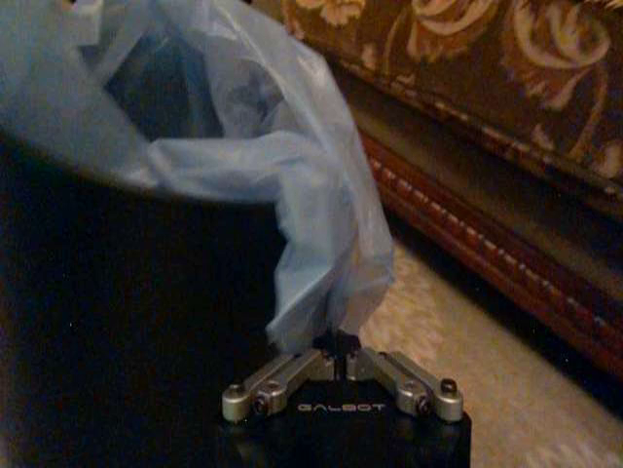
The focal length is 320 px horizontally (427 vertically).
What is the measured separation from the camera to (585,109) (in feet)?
1.428

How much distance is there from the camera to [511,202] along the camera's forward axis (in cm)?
58.4

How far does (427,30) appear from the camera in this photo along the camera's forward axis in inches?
21.37

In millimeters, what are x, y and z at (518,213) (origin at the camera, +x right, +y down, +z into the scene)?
(378, -37, 581)

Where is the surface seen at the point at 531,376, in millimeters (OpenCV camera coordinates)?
(414, 195, 595)

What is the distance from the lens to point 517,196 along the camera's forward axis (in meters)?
0.576

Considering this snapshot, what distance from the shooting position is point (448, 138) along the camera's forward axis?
62.8cm

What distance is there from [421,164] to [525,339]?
0.358 metres

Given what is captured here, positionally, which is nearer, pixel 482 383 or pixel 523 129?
pixel 523 129

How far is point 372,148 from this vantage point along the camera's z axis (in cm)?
73.0

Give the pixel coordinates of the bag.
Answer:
[321,253]

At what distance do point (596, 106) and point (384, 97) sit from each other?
1.189 feet

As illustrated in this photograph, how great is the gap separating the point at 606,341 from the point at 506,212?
8.70 inches

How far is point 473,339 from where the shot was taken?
2.031ft

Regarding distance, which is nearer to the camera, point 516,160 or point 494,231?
point 516,160

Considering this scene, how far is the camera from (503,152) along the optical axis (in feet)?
1.700

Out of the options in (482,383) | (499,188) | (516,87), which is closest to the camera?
(516,87)

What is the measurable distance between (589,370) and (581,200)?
36.0cm
